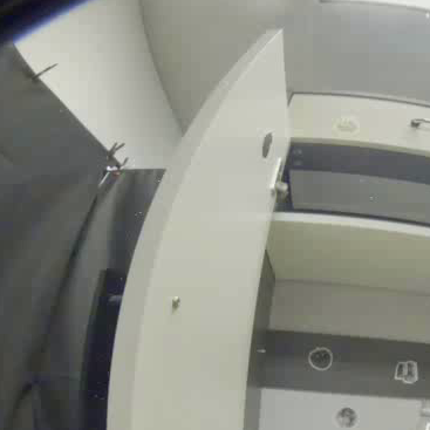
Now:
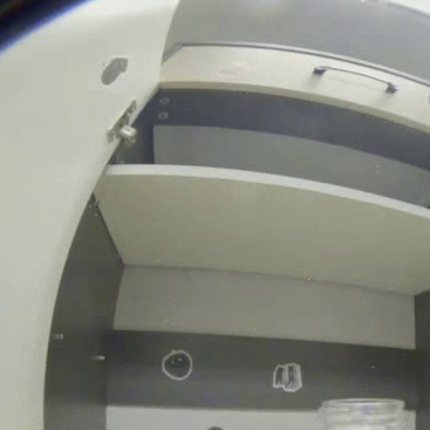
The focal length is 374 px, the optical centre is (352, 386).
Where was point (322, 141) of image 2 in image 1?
[428, 183]
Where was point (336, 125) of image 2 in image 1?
out of view
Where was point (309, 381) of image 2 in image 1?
[424, 376]
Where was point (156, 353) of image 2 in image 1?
[303, 349]
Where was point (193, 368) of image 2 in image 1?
[333, 362]
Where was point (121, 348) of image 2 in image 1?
[275, 344]
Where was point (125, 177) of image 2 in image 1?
[282, 222]
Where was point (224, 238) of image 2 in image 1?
[358, 264]
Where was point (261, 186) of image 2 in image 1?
[386, 232]
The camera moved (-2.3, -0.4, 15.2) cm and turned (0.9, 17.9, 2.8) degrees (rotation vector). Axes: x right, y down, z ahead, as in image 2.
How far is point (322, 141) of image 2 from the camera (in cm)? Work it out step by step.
In image 1: (428, 183)
Lens distortion: too large to triangulate
Estimated depth ≈ 42.0 cm
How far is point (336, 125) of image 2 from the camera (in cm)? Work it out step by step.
In image 1: out of view, so can't triangulate
Estimated depth ≈ 38.4 cm
